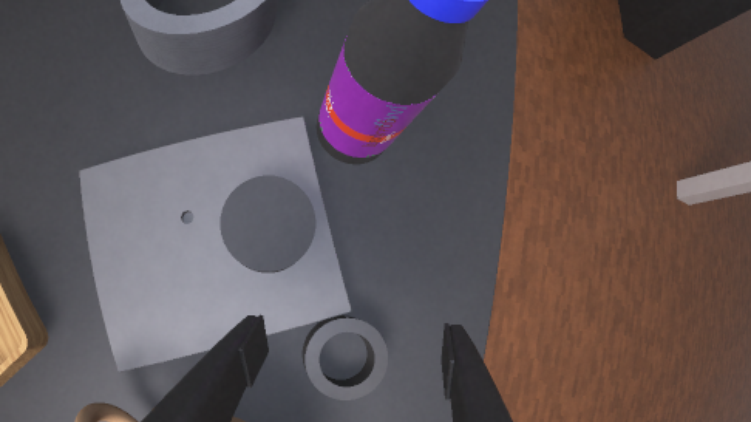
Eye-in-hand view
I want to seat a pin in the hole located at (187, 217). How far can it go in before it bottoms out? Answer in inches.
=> roughly 0.2 inches
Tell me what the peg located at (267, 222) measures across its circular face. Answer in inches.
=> roughly 1.9 inches
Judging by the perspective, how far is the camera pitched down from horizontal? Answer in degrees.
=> roughly 72°
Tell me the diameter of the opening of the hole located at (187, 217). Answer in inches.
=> roughly 0.3 inches
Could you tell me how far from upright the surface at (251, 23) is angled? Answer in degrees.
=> roughly 0°
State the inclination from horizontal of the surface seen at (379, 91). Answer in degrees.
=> roughly 90°
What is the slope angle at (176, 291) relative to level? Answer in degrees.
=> roughly 0°
